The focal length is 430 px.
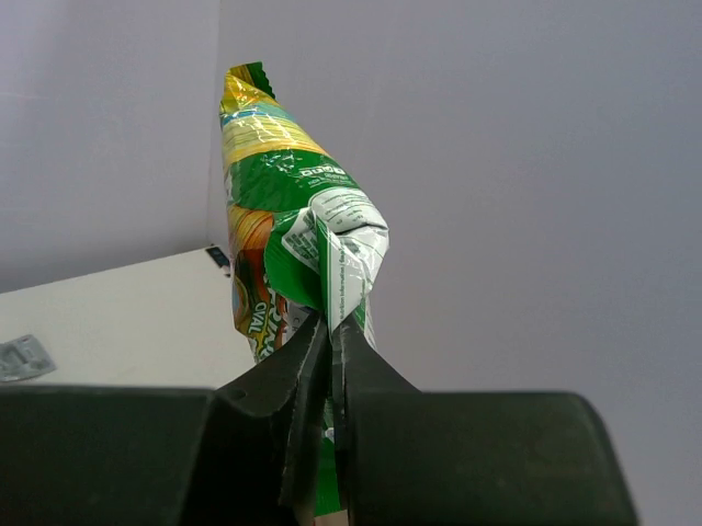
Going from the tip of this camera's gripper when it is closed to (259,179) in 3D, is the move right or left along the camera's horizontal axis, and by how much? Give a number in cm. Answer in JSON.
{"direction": "left", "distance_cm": 2.6}

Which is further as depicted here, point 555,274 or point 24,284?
point 24,284

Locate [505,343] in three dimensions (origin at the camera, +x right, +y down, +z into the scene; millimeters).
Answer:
(181, 87, 506)

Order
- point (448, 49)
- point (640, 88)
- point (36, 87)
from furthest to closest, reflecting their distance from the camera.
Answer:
point (36, 87) → point (448, 49) → point (640, 88)

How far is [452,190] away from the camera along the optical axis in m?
0.51

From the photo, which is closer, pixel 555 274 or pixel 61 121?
pixel 555 274

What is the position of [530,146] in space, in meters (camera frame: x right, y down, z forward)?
(0.183, -0.126, 0.436)

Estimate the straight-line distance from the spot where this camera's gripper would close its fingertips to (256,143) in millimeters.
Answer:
69

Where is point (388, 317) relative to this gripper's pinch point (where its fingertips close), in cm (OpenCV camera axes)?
(6.2, 5.5, 49.2)

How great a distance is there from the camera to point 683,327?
1.217ft

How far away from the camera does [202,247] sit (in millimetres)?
1023

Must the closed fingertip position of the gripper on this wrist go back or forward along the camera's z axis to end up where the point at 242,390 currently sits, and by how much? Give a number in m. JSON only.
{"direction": "back", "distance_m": 0.072}

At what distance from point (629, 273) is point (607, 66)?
186 mm

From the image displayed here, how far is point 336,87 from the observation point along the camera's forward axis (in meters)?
0.61

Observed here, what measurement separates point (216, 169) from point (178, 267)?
22.3 centimetres

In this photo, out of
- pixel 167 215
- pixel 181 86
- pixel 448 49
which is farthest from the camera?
pixel 167 215

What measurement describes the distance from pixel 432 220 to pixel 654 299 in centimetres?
25.0

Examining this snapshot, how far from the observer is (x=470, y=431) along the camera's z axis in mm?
32

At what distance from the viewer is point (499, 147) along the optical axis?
459 millimetres

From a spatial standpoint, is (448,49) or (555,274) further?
(448,49)

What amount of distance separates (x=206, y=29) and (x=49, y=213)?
0.43 meters

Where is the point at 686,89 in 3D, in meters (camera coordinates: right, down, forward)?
(0.266, -0.144, 0.338)

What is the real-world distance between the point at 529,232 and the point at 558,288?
6.6 centimetres

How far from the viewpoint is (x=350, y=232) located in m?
0.13

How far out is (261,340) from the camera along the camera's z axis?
6.36 inches

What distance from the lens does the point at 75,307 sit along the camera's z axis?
74.7 centimetres
